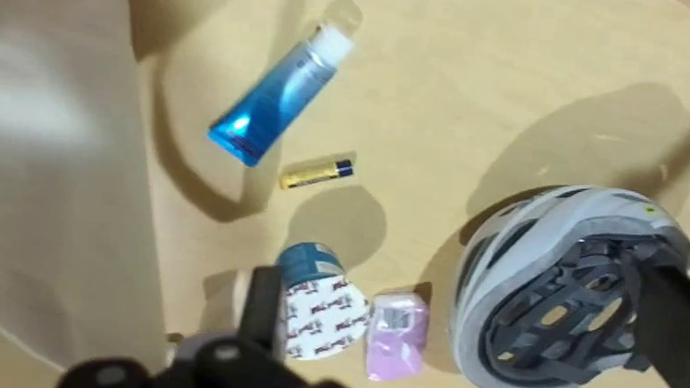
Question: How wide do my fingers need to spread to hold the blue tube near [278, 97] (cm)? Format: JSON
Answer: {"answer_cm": 4.2}

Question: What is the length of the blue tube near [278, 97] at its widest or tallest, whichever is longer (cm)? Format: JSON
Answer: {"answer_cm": 14.2}

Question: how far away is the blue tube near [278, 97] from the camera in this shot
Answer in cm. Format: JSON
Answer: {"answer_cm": 55.7}

